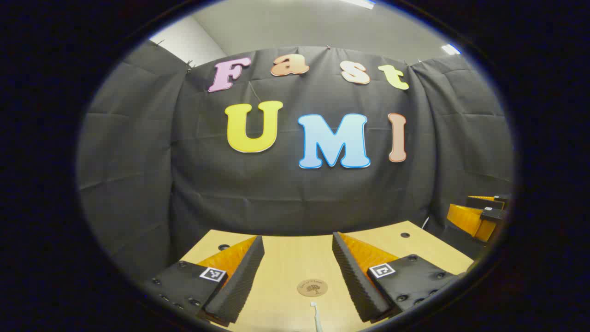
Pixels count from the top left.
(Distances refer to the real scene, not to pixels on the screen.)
**I'm wondering how far the spot at pixel (311, 213) is from the spot at pixel (263, 213). Answer in a sentence.**
As the crow flies, the spot at pixel (263, 213) to the spot at pixel (311, 213) is 292mm.

**Need depth of the spot at pixel (344, 94) from the camera. Answer in a sentence.**
Relative to the camera, the spot at pixel (344, 94) sits at a depth of 811mm.

**From the spot at pixel (218, 218), how far is the spot at pixel (344, 94)? Answer in a sentence.**
Between the spot at pixel (218, 218) and the spot at pixel (344, 94), the distance is 1257mm.

**How far is the spot at pixel (390, 258) located from the spot at pixel (410, 241)? Answer in a sentence.**
The segment joining the spot at pixel (390, 258) and the spot at pixel (410, 241) has a length of 770mm.

**Can you tell if the spot at pixel (410, 241) is closer to the camera than the spot at pixel (283, 126)?**
yes

**Judging by depth only, is the spot at pixel (218, 218) nearer to the viewer than the spot at pixel (390, 258)?**
no

**Range to the spot at pixel (311, 213)? Answer in a sentence.**
The camera sees the spot at pixel (311, 213) at a depth of 855mm.

